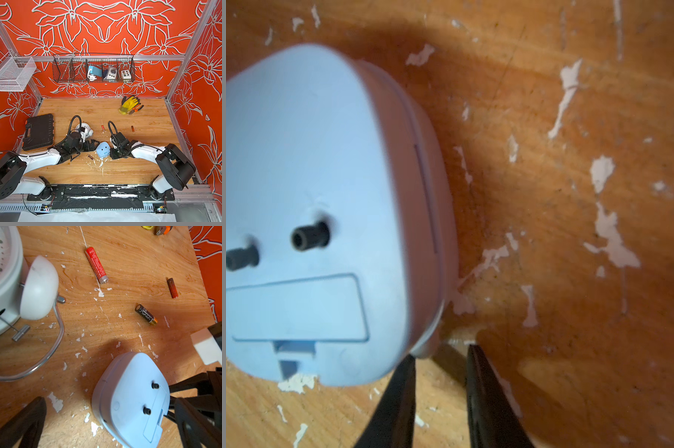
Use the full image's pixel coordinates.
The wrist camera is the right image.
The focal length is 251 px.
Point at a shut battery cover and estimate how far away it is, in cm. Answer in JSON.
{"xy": [296, 306], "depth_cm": 7.6}
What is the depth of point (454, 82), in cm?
8.9
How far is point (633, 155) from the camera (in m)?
0.073
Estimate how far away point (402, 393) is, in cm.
7.2
